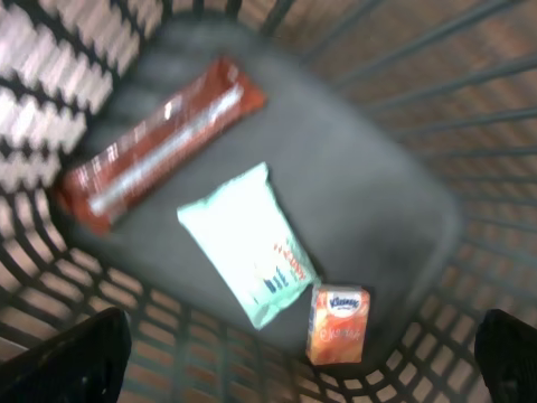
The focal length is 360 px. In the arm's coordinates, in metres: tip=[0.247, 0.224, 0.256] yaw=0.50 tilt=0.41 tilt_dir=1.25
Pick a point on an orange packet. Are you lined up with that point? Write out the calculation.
Orange packet: pixel (339, 302)
Going straight down, the gripper lands at: (218, 193)
Error right in the image ≈ 0.109 m
Error up in the image ≈ -0.107 m
Image right, in the arm's axes = (cos(yaw), sin(yaw)) = (cos(0.50), sin(0.50)) = (0.878, 0.479)
Image up, in the arm's axes = (-sin(yaw), cos(yaw)) = (-0.479, 0.878)
Move = error right · image right + error up · image up = 0.109 · (0.878, 0.479) + (-0.107) · (-0.479, 0.878) = (0.147, -0.042) m
Target = tip + move = (0.247, 0.224) + (0.147, -0.042) = (0.394, 0.182) m
Distance to move = √(0.147² + (-0.042)²) = 0.153 m
Lined up (within 0.02 m)? 0.153 ≥ 0.02, so no
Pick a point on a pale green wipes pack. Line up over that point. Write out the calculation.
Pale green wipes pack: pixel (235, 223)
Going straight down, the gripper lands at: (218, 193)
Error right in the image ≈ 0.013 m
Error up in the image ≈ -0.026 m
Image right, in the arm's axes = (cos(yaw), sin(yaw)) = (cos(0.50), sin(0.50)) = (0.878, 0.479)
Image up, in the arm's axes = (-sin(yaw), cos(yaw)) = (-0.479, 0.878)
Move = error right · image right + error up · image up = 0.013 · (0.878, 0.479) + (-0.026) · (-0.479, 0.878) = (0.024, -0.017) m
Target = tip + move = (0.247, 0.224) + (0.024, -0.017) = (0.271, 0.207) m
Distance to move = √(0.024² + (-0.017)²) = 0.029 m
Lined up to begin with (within 0.02 m)? 0.029 ≥ 0.02, so no
